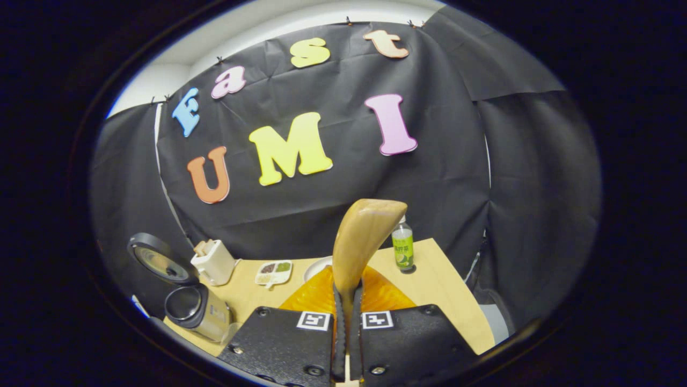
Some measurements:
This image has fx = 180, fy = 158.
Prompt: What's the depth to the small snack tray near (273,267)? A rough figure will do.
Response: I'd say 61 centimetres.

Prompt: So how far away from us is the surface at (220,120) in this picture? A rough figure will do.
Response: Looks like 63 centimetres.

Prompt: the depth at the white plate near (316,267)? A rough figure will do.
Response: The white plate near (316,267) sits about 58 centimetres away.

Prompt: Say whether the green bottle near (402,244) is located less than 90 centimetres from the camera that shot this. Return a boolean.
Response: true

Prompt: Would you say the white holder near (214,262) lies more than 23 centimetres from where the camera is? Return a boolean.
Response: true

Prompt: What distance separates the wooden spoon near (360,242) from the camera? A rough figure will do.
Response: Looks like 9 centimetres.

Prompt: Tell me how far into the scene the table near (445,301) sits, measured from the camera. A rough figure will do.
Response: About 31 centimetres.

